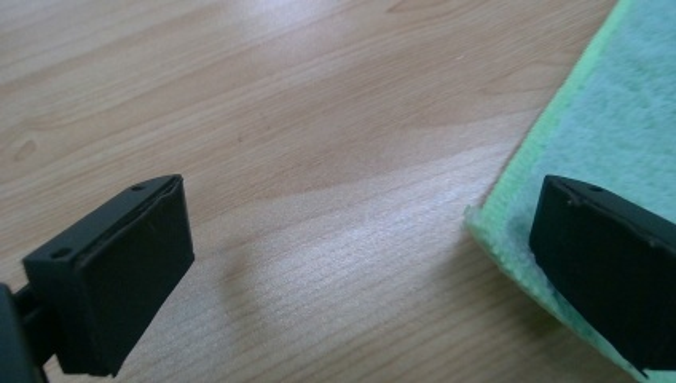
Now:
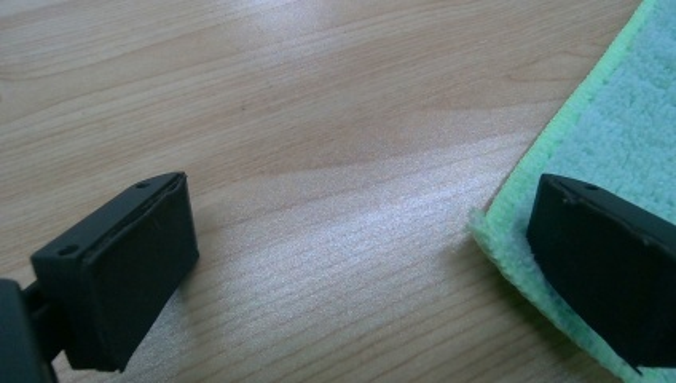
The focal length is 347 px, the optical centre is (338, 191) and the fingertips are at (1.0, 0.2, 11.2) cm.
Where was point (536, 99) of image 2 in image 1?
[510, 111]
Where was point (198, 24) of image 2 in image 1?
[197, 64]
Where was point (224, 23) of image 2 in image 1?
[219, 61]
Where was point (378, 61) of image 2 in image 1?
[360, 85]
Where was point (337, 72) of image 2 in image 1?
[323, 99]
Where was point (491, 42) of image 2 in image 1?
[467, 58]
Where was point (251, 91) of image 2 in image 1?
[246, 123]
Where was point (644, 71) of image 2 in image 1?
[617, 75]
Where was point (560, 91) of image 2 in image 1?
[534, 101]
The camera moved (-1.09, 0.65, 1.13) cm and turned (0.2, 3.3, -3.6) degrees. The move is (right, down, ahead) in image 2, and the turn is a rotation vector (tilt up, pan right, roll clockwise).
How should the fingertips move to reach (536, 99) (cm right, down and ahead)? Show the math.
Same point in image 1: (510, 111)
Lens distortion: small
With the camera's turn undone = (510, 111) rotated by (-0.2, -3.3, 3.6) degrees = (490, 124)
Disparity in x = 490 − 536 = -46 px
Pixels from centre = 490 − 338 = 152 px
Depth = (focal length × move right − pixels from centre × move ahead) ÷ disparity = (347 × (-1.09) − 152 × 1.13) ÷ (-46) = (-378.23 − 171.76) ÷ (-46) = -549.99 ÷ (-46) = 12.0 cm
Right of the camera = (x − centre x) × depth ÷ focal length = (536 − 338) × 12.0 ÷ 347 = 6.8 cm
Down from the camera = (y − centre y) × depth ÷ focal length = (99 − 191) × 12.0 ÷ 347 = -3.2 cm
Offset = (right, down, depth) − fingertips = (6.8, -3.2, 12.0) − (1.0, 0.2, 11.2) = (5.8, -3.4, 0.8) cm
Would the fingertips close on that exact spot? no
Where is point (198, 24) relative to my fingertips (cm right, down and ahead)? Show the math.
Same point in image 1: (197, 64)
Lens distortion: small
With the camera's turn undone = (197, 64) rotated by (-0.2, -3.3, 3.6) degrees = (182, 53)
Disparity in y = 53 − 24 = 29 px
Pixels from centre = 53 − 191 = -138 px
Depth = (focal length × move down − pixels from centre × move ahead) ÷ disparity = (347 × 0.65 − (-138) × 1.13) ÷ 29 = (225.55 − (-155.94)) ÷ 29 = 381.49 ÷ 29 = 13.2 cm
Right of the camera = (x − centre x) × depth ÷ focal length = (198 − 338) × 13.2 ÷ 347 = -5.3 cm
Down from the camera = (y − centre y) × depth ÷ focal length = (24 − 191) × 13.2 ÷ 347 = -6.4 cm
Offset = (right, down, depth) − fingertips = (-5.3, -6.4, 13.2) − (1.0, 0.2, 11.2) = (-6.3, -6.6, 2.0) cm
Would the fingertips close on that exact spot? no
